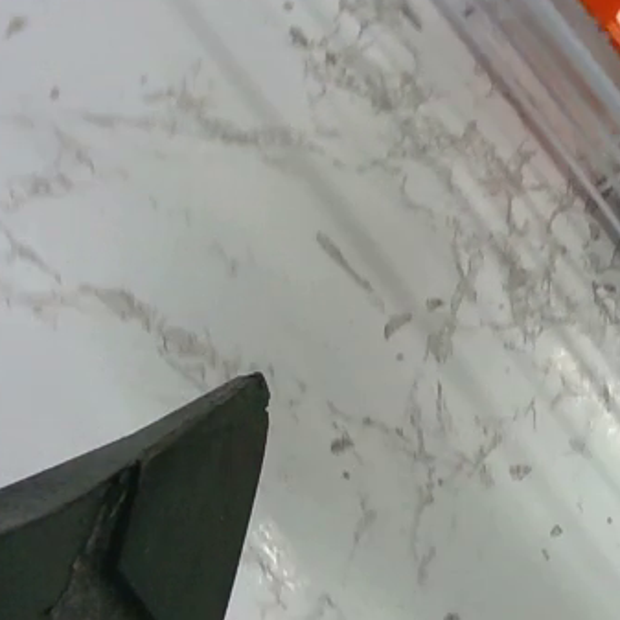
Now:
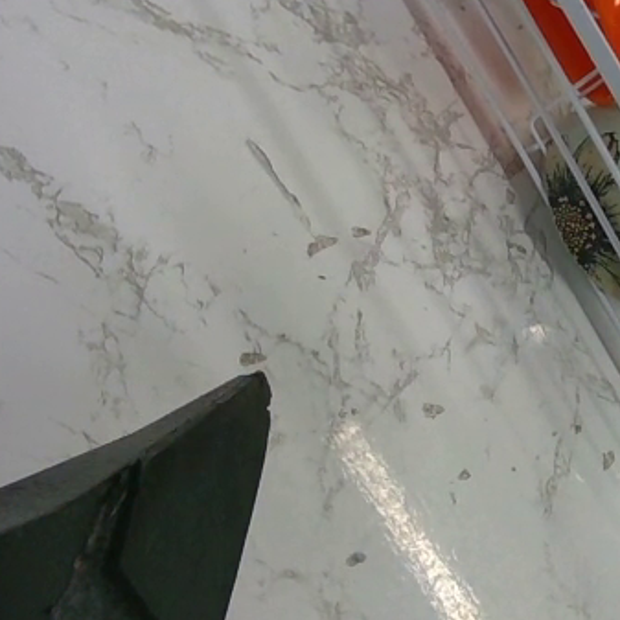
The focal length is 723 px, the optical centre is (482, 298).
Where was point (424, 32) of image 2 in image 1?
[486, 70]
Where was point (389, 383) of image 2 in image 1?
[473, 450]
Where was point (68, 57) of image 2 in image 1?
[155, 194]
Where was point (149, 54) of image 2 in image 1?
[222, 171]
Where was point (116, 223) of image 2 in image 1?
[212, 340]
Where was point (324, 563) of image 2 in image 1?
out of view
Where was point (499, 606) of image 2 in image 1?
out of view
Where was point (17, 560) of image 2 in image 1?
on the gripper
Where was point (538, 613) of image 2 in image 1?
out of view
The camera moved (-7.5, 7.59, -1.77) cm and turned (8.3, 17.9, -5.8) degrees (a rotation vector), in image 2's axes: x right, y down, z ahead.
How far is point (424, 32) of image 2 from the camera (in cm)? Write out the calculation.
In image 1: (486, 70)
Lens distortion: small
Corrected for the turn = (486, 70) rotated by (-8.3, -17.9, 5.8) degrees = (275, 164)
Disparity in x = 275 - 424 = -149 px
Pixels from centre = 275 - 482 = -207 px
Depth = (focal length * move right - pixels from centre * move ahead) / disparity = (723 * (-7.5) - (-207) * (-1.77)) / (-149) = (-5422.5 - 366.39) / (-149) = -5788.89 / (-149) = 38.9 cm
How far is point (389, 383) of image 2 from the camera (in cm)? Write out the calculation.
In image 1: (473, 450)
Lens distortion: small
Corrected for the turn = (473, 450) rotated by (-8.3, -17.9, 5.8) degrees = (210, 563)
Disparity in y = 563 - 383 = 180 px
Pixels from centre = 563 - 298 = 265 px
Depth = (focal length * move down - pixels from centre * move ahead) / disparity = (723 * 7.59 - 265 * (-1.77)) / 180 = (5487.57 - (-469.05)) / 180 = 5956.62 / 180 = 33.1 cm
